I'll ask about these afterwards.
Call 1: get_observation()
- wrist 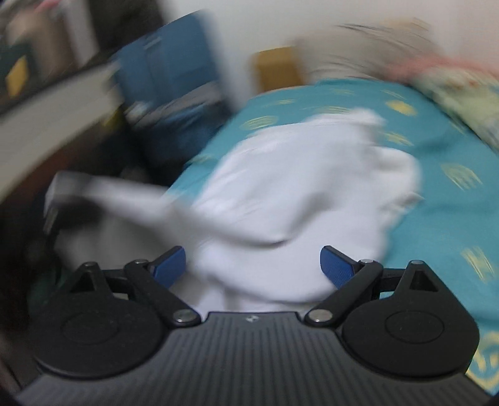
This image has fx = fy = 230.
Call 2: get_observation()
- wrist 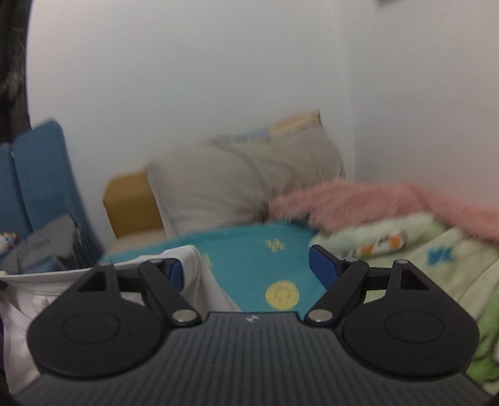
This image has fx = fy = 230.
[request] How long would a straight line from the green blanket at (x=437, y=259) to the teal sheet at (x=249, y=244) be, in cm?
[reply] 45 centimeters
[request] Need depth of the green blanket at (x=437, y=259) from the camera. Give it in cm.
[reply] 29 centimeters
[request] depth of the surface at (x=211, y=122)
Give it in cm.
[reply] 86 centimeters
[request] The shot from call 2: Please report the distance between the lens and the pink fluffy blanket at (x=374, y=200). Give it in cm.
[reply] 47 centimeters
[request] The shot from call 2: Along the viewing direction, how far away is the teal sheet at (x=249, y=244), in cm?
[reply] 60 centimeters
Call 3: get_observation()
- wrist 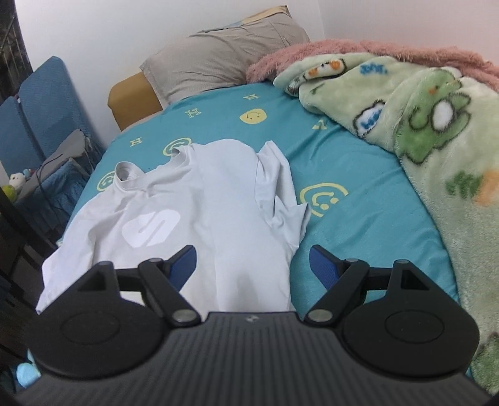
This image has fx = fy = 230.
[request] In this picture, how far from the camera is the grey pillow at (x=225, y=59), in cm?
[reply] 76 centimeters
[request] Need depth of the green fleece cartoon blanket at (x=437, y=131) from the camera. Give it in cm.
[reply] 24 centimeters
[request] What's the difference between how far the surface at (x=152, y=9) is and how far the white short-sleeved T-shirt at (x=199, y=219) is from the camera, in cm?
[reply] 41 centimeters
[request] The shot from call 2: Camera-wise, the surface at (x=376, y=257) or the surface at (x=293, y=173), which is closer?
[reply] the surface at (x=376, y=257)
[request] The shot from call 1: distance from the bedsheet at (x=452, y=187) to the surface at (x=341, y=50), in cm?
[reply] 75 centimeters
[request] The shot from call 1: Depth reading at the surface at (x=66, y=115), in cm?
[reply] 46 centimeters
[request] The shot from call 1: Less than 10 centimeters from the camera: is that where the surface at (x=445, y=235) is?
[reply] no
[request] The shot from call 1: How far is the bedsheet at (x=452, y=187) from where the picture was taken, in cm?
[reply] 26 centimeters
